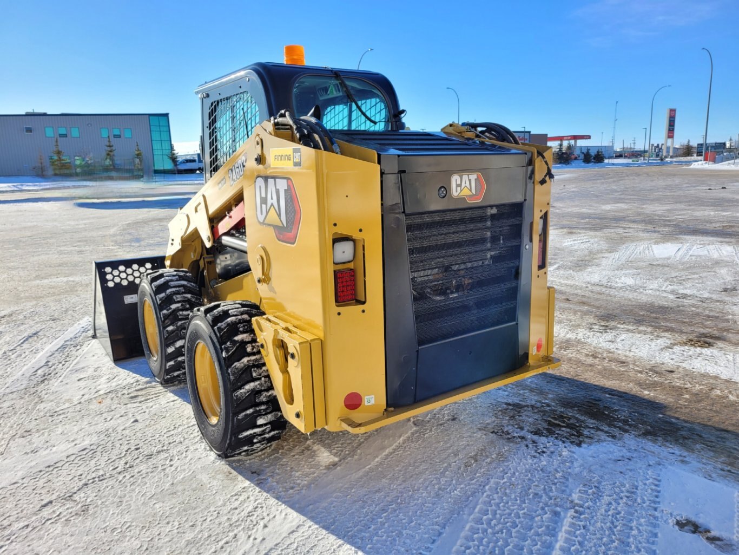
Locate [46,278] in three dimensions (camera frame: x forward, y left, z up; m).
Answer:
(9.02, 5.13, -0.02)

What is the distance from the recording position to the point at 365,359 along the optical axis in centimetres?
303

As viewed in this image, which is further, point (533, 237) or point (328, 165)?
point (533, 237)

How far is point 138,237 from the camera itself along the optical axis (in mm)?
13484

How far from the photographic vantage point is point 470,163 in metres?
3.23

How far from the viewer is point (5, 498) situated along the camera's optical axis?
3.15 m

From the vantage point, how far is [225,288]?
4.60 m

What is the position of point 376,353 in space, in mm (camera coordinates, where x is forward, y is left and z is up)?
(3059, -36, -409)

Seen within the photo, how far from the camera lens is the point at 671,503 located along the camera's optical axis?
2.91 m

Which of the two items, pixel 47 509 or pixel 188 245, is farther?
pixel 188 245

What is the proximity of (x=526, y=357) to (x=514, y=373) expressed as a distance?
0.20 m

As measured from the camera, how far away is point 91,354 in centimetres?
545

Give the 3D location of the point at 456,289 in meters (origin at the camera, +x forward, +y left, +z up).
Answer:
(3.41, -0.52, -0.07)

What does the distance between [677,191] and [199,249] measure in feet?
69.2

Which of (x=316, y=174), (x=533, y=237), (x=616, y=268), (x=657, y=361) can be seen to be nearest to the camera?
(x=316, y=174)

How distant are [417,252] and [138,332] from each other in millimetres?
3407

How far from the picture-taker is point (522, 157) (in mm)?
3480

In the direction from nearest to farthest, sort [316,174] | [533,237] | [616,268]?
[316,174] → [533,237] → [616,268]

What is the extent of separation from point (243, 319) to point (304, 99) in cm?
186

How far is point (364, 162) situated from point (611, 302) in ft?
16.4

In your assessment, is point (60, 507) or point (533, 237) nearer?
point (60, 507)

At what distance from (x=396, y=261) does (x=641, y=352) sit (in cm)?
320

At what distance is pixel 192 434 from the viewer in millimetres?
3820
